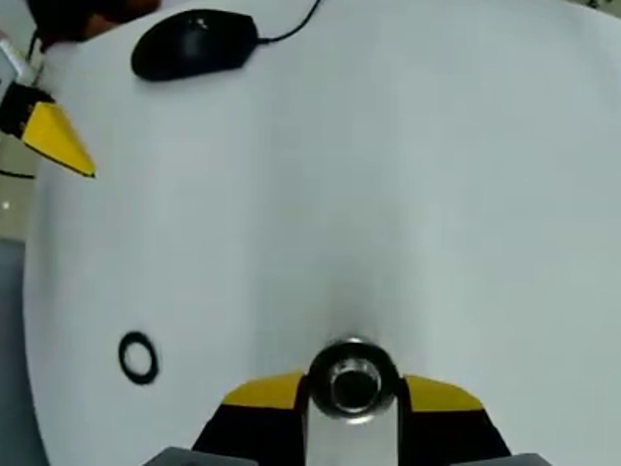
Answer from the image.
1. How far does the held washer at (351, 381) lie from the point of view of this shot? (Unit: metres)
0.120
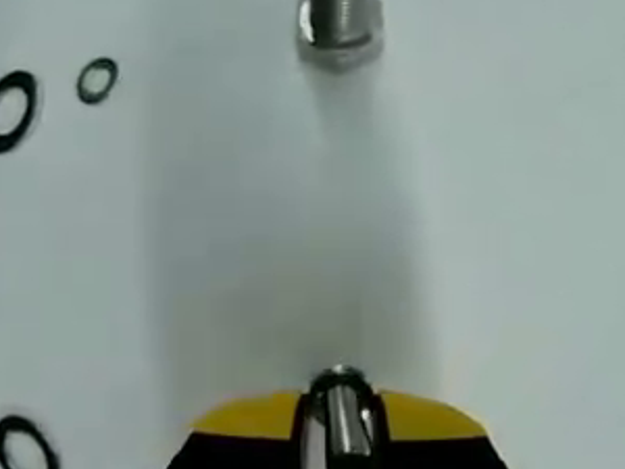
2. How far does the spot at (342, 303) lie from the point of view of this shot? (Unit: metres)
0.137
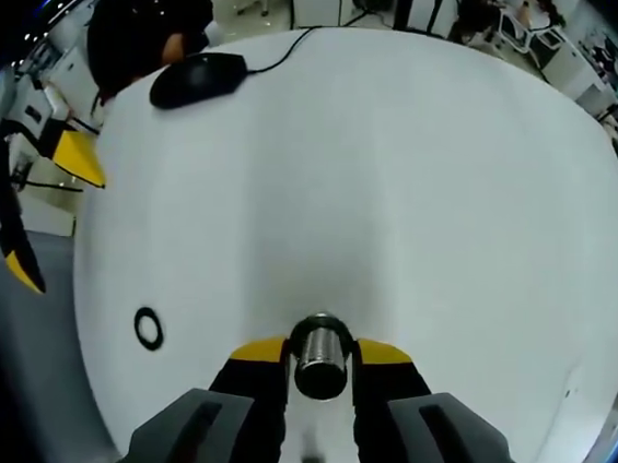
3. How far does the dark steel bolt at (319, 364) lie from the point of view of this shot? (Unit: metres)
0.071
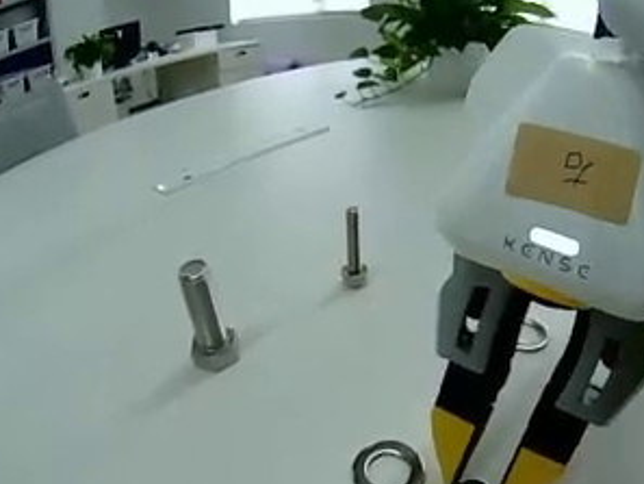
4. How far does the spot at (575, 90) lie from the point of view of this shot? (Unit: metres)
0.078
